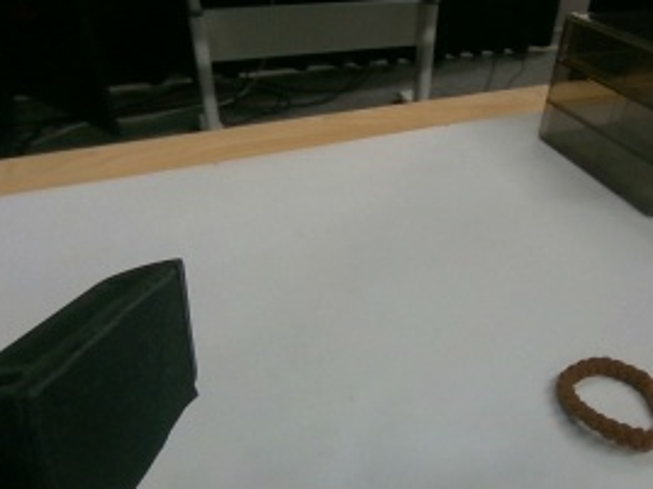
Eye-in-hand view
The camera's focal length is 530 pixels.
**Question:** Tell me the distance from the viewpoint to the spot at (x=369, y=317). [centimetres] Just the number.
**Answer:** 27.7

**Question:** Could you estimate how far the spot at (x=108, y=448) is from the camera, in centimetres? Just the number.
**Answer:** 7.1

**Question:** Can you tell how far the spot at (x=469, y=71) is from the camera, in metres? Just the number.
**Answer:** 2.290

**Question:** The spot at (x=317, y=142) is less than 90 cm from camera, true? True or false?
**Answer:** true

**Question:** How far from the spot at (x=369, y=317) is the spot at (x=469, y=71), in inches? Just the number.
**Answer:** 88.6

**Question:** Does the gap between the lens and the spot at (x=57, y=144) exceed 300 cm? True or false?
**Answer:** false

